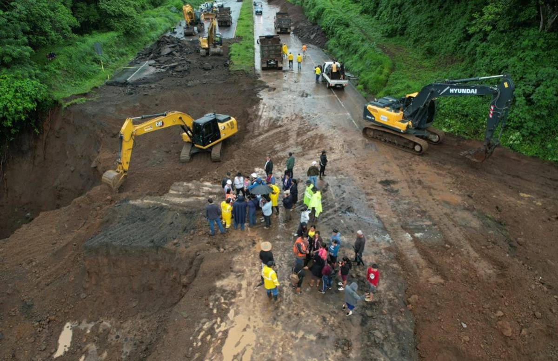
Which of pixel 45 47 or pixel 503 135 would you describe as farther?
pixel 45 47

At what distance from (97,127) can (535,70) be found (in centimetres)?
2400

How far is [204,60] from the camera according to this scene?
105 feet

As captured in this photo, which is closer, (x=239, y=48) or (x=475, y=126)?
(x=475, y=126)

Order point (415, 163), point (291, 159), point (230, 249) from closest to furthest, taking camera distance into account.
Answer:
point (230, 249)
point (291, 159)
point (415, 163)

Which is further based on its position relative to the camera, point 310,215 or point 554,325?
point 310,215

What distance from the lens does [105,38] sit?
30.9 meters

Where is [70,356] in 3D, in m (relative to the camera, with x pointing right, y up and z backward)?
(-5.97, -5.04, -9.70)

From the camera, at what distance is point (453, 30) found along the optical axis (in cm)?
2406

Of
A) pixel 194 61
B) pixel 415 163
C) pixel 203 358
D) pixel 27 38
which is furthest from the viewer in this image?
pixel 194 61

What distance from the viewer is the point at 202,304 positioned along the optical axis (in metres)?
9.52

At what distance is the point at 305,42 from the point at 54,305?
3518 centimetres

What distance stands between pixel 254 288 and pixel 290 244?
7.29 feet

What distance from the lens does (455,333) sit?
8.71 m

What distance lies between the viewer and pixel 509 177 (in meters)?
14.8

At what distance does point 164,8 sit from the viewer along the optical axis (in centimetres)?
4906

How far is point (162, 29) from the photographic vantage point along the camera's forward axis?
42.2 meters

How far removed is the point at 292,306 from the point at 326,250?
1804mm

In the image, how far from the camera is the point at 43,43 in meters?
23.3

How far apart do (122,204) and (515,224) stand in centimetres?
1492

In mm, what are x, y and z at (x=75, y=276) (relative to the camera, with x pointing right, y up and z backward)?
(-6869, -3235, -11391)

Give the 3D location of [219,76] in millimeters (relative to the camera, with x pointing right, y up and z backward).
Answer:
(-4896, 8621, -27922)

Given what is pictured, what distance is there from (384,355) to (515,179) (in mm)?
10906
